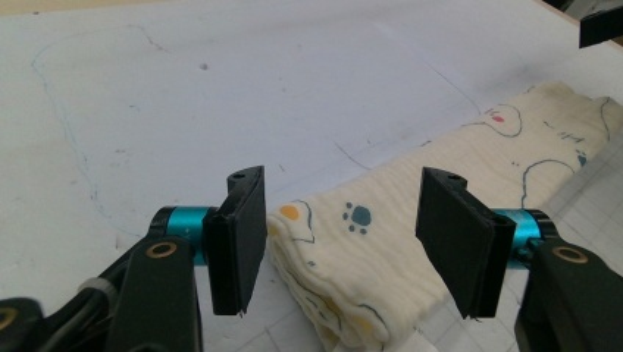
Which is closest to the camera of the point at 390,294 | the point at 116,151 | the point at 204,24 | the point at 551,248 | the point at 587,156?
the point at 551,248

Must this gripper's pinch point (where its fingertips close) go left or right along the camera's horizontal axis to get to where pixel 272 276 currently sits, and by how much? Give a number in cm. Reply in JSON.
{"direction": "left", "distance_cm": 2.8}

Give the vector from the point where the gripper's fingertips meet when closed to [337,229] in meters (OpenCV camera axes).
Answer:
(0.002, 0.018, 0.037)

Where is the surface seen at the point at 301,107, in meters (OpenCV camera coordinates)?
(-0.007, -0.048, 0.223)

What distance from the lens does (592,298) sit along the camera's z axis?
0.055 metres

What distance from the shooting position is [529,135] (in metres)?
0.228

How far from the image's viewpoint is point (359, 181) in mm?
171

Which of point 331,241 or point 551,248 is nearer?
point 551,248

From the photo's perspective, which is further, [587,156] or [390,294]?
[587,156]

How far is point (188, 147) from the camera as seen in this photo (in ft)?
0.596

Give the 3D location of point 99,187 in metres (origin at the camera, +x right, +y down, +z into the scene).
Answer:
(-0.105, 0.005, 0.156)

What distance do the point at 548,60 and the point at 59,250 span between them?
1.542 feet

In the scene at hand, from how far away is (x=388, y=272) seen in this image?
0.437ft

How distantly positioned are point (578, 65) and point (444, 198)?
41.8 cm

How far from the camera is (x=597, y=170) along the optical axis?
25.2cm

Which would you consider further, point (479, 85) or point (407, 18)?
point (407, 18)

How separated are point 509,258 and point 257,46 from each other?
0.237 m

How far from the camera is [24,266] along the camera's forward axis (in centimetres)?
12.9

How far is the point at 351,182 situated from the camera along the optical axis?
171 mm

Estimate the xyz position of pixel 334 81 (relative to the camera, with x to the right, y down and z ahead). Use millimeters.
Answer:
(17, -74, 249)

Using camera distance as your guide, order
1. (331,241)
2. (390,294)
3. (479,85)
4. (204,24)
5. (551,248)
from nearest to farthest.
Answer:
(551,248), (390,294), (331,241), (204,24), (479,85)

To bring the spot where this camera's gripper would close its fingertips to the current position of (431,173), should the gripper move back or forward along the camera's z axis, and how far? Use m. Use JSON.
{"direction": "back", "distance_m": 0.017}

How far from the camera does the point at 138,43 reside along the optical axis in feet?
0.743

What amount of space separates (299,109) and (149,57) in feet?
0.361

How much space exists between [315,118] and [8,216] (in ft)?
0.549

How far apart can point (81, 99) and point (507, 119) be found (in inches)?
11.13

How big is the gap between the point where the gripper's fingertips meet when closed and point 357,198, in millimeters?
52
